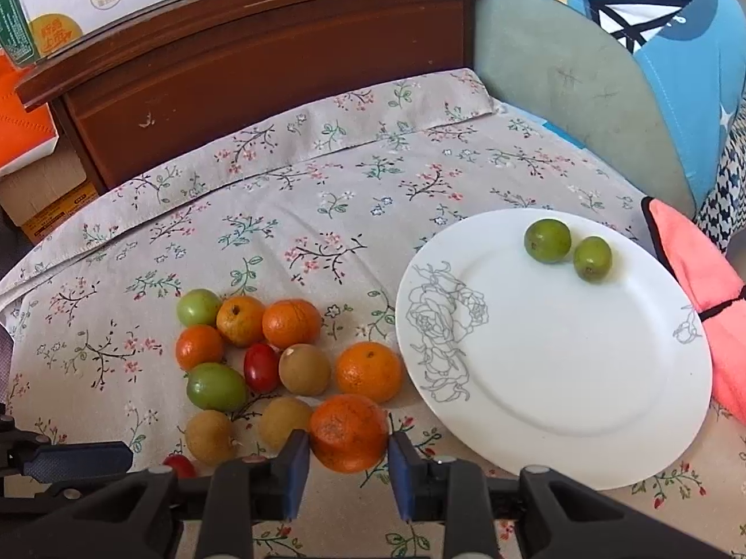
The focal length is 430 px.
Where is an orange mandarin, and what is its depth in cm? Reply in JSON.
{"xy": [348, 432], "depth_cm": 13.7}
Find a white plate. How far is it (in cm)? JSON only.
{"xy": [571, 391], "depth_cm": 21.3}
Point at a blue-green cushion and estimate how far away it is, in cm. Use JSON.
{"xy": [611, 58], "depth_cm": 27.6}
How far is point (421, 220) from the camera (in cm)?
31.0
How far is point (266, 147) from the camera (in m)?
0.367
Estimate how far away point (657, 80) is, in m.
0.243
